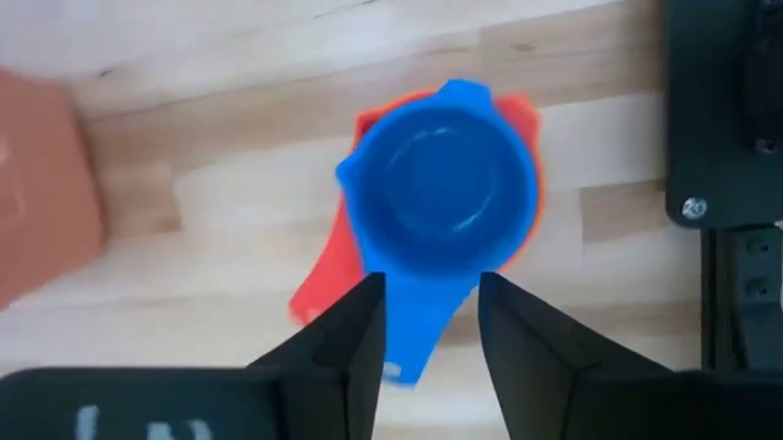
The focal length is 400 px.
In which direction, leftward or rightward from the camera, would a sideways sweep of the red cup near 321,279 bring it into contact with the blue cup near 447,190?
rightward
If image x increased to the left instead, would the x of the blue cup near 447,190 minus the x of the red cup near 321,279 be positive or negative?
negative
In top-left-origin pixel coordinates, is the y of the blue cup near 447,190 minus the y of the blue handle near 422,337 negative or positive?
negative
